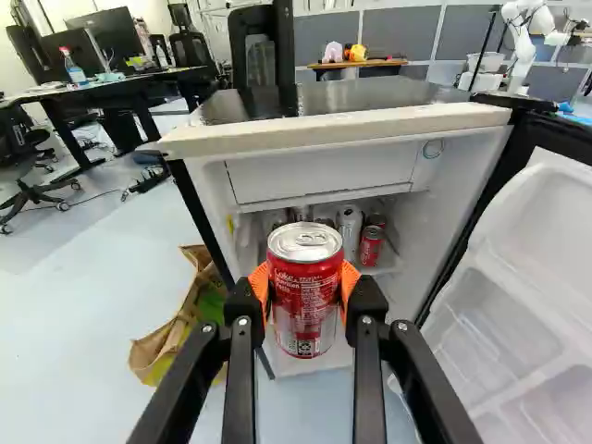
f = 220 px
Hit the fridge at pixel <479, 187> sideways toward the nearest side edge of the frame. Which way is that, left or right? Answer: right
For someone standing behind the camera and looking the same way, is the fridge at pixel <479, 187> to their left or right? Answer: right
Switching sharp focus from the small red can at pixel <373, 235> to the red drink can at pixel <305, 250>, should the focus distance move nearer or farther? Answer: nearer
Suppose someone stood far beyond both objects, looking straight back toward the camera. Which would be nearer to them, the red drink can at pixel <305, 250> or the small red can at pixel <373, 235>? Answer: the small red can
